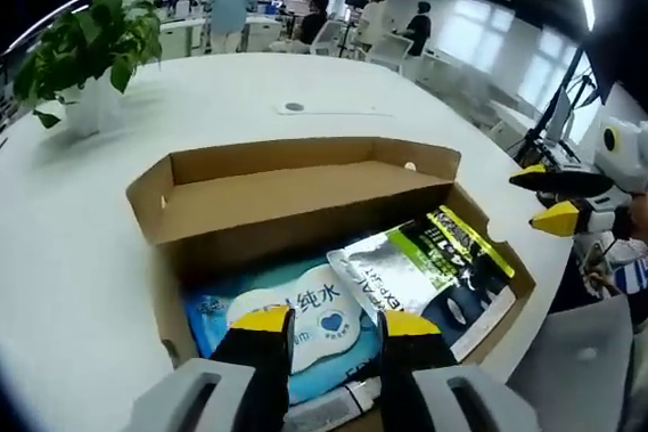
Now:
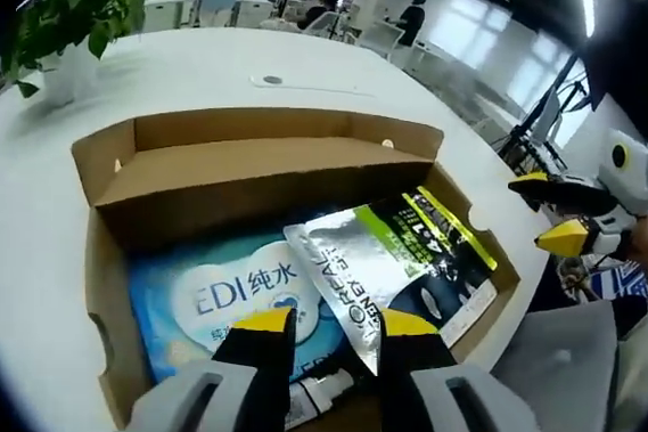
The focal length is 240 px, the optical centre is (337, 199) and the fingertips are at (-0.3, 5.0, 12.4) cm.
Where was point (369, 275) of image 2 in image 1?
[402, 289]
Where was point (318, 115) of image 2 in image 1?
[343, 144]
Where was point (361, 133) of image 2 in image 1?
[385, 157]
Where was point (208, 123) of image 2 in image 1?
[241, 157]
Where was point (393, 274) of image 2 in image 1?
[423, 287]
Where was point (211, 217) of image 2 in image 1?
[260, 247]
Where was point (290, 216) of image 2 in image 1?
[331, 242]
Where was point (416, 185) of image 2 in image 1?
[438, 205]
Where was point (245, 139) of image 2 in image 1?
[277, 170]
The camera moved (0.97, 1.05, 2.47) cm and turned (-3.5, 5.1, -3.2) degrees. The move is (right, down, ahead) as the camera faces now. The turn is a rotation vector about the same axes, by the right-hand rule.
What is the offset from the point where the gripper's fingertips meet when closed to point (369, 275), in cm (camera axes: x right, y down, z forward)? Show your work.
Match in image 1: (402, 289)
Lens distortion: small
Corrected for the turn = (402, 289) rotated by (3.5, -5.1, 3.2) degrees = (374, 274)
Parallax in x = 374 - 369 = 5 px, too small to triangulate
Depth by eye ≈ 15.3 cm
Right of the camera ≈ 2.1 cm
Down from the camera ≈ 5.0 cm
From the fingertips = (right, down, depth) - fingertips = (2.1, 5.0, 15.3) - (-0.3, 5.0, 12.4) = (2.4, 0.0, 2.9) cm
If I closed now, would that point be between the fingertips? no
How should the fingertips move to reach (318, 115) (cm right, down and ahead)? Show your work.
Match in image 1: (343, 144)
Lens distortion: too large to triangulate
Depth by eye ≈ 30.9 cm
Right of the camera ≈ -2.5 cm
Down from the camera ≈ -11.3 cm
From the fingertips = (right, down, depth) - fingertips = (-2.5, -11.3, 30.9) - (-0.3, 5.0, 12.4) = (-2.2, -16.3, 18.5) cm
If I closed now, would that point be between the fingertips? no
